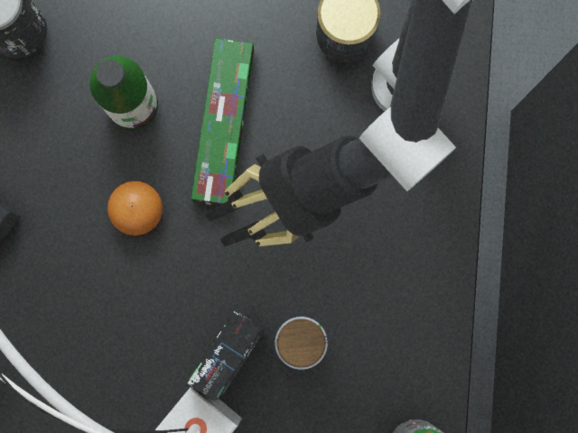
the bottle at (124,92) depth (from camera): 1.43 metres
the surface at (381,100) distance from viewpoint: 1.55 metres
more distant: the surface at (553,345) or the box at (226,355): the surface at (553,345)
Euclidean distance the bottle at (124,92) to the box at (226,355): 0.32 metres
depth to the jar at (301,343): 1.44 metres
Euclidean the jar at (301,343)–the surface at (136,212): 0.26 metres
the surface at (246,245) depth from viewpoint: 1.57 metres
